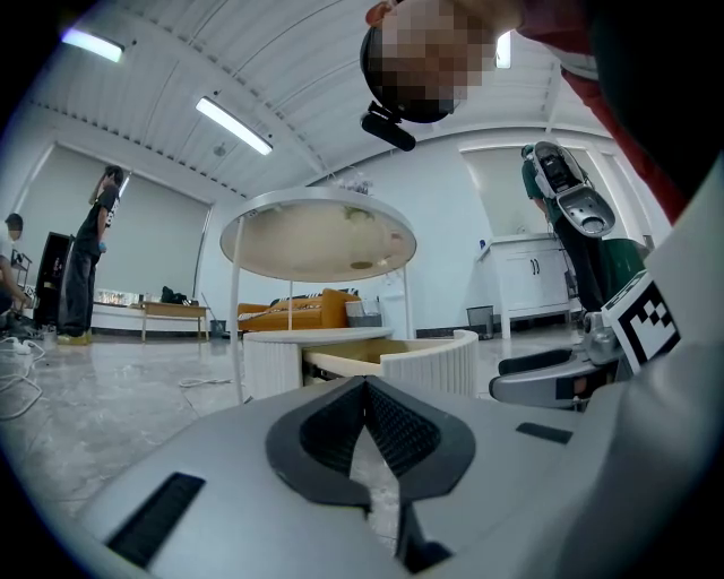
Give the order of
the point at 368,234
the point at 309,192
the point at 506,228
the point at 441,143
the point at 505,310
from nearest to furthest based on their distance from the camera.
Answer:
the point at 309,192
the point at 368,234
the point at 505,310
the point at 506,228
the point at 441,143

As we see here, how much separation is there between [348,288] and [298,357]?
1.893 metres

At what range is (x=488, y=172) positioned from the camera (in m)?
1.710

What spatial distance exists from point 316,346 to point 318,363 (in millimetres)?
51

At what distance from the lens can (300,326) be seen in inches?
63.54

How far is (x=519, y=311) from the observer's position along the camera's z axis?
1057 millimetres

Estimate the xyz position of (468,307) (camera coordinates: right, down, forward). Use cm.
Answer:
(109.8, 15.4, 161.4)

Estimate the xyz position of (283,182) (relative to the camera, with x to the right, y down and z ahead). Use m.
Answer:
(-1.511, -2.088, 2.766)

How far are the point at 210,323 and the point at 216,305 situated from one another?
1.166 feet

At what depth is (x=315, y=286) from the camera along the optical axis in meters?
2.422

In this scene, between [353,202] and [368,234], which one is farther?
[368,234]

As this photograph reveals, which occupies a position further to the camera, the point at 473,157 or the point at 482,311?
the point at 473,157

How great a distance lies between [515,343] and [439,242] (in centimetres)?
130.3

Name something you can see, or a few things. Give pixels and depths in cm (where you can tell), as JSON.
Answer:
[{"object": "drawer", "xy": [425, 360]}, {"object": "round white tabletop", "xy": [317, 232], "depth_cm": 39.3}]

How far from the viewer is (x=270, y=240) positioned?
398mm

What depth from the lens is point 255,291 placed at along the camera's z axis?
2979 millimetres

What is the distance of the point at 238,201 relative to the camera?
2837mm

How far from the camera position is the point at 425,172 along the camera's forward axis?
1.946 metres
